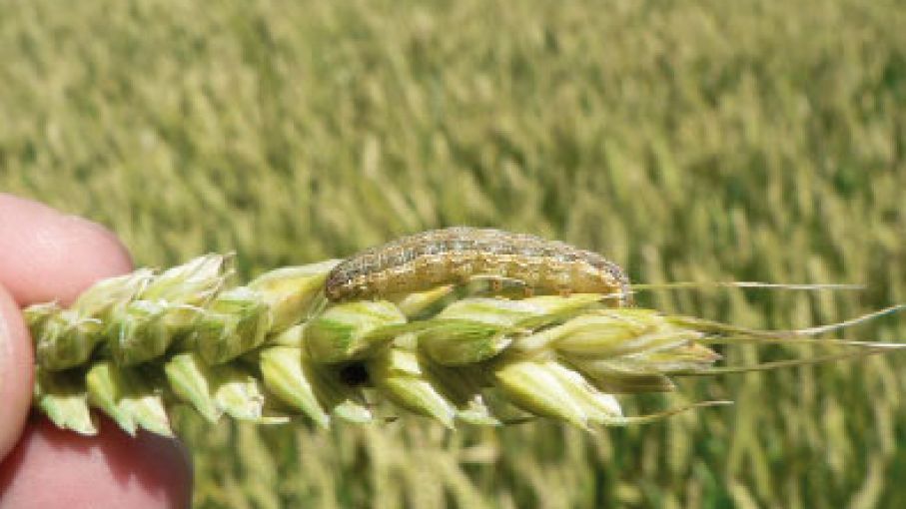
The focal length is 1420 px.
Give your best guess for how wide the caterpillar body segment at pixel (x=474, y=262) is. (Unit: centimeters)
I'd say 0.5 cm.
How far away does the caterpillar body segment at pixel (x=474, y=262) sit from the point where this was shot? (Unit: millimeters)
Somewhere near 142 mm.
